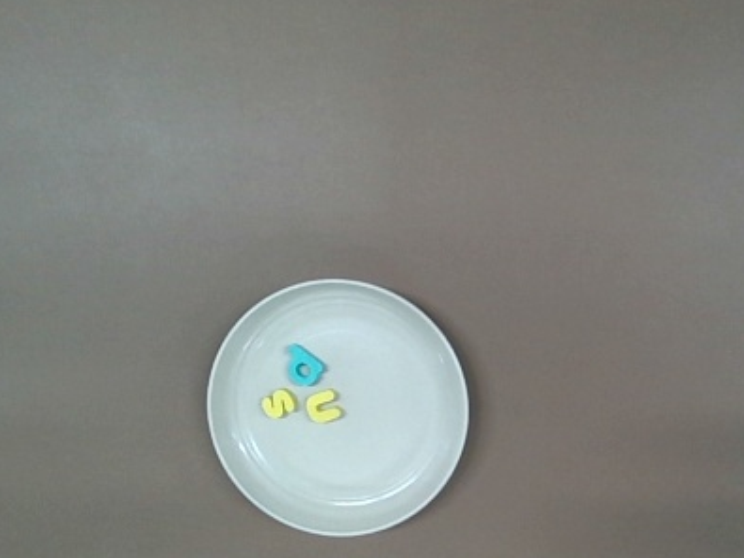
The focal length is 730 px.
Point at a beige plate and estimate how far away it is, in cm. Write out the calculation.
Position in the image: (396, 443)
Edge pixels: (208, 408), (468, 408)
Apparent size = 468 − 208 = 260 px
True size ≈ 19.9 cm
Distance = focal length × true size ÷ apparent size = 730 × 19.9 ÷ 260 = 55.9 cm
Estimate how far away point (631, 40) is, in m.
0.535
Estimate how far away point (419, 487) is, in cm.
56.8
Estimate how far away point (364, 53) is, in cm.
54.0
